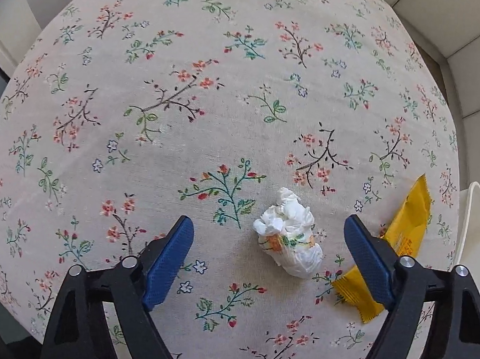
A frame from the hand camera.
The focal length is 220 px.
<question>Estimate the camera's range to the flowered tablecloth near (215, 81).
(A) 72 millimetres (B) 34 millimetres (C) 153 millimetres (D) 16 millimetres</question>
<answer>(C) 153 millimetres</answer>
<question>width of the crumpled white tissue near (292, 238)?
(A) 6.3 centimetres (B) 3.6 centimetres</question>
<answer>(B) 3.6 centimetres</answer>
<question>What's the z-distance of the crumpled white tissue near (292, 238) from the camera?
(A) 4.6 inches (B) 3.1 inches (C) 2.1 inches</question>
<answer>(A) 4.6 inches</answer>
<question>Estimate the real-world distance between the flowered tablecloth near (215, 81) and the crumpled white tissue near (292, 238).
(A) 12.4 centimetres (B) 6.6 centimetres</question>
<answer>(A) 12.4 centimetres</answer>
